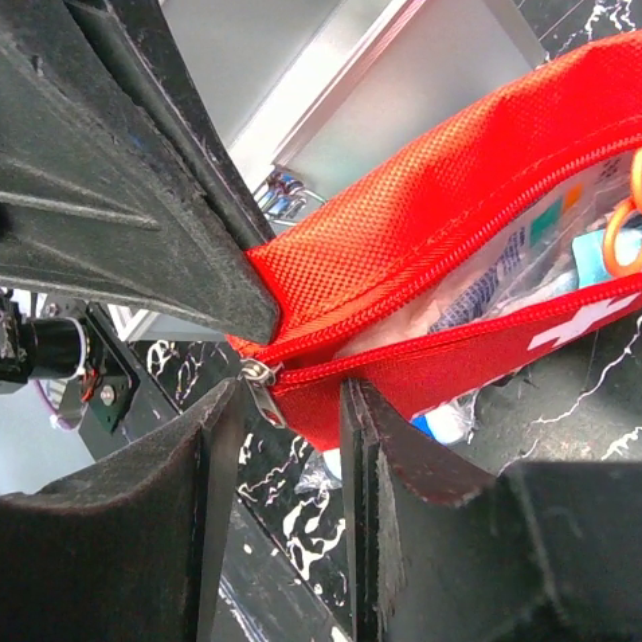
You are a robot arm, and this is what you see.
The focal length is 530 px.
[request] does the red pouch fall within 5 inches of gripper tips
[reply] yes
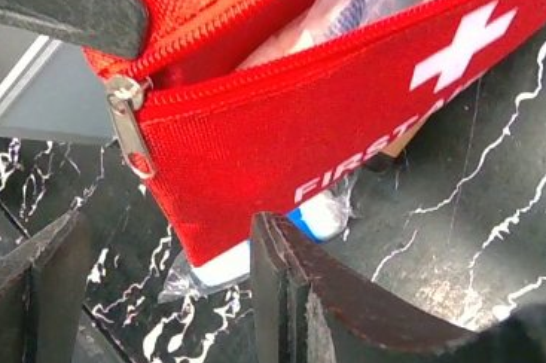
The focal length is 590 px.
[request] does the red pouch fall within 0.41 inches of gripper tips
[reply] no
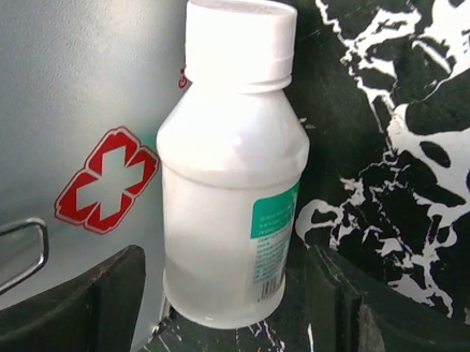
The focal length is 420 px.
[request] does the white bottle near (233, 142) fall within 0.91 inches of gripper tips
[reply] no
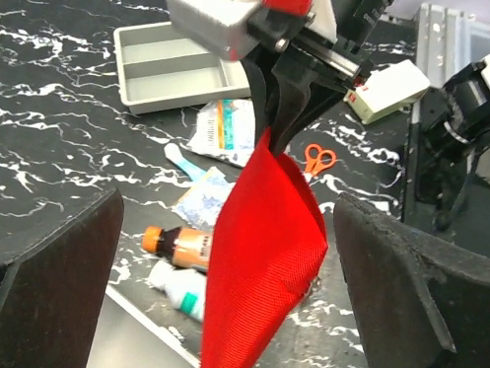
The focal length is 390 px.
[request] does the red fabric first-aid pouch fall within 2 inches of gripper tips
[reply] no
